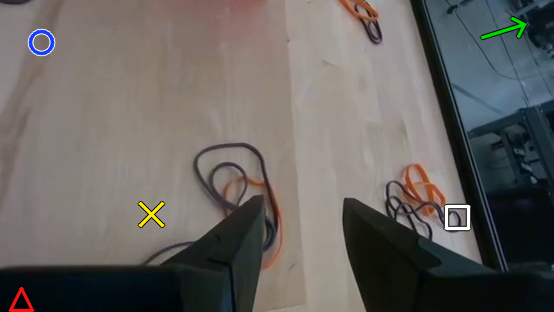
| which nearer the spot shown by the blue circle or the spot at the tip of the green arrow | the spot shown by the blue circle |
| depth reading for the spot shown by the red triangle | 0.035 m |
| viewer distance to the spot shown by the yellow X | 0.176 m |
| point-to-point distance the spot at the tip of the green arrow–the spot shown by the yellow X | 6.686 m |
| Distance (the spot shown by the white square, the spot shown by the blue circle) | 0.464 m |
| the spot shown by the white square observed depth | 0.377 m |
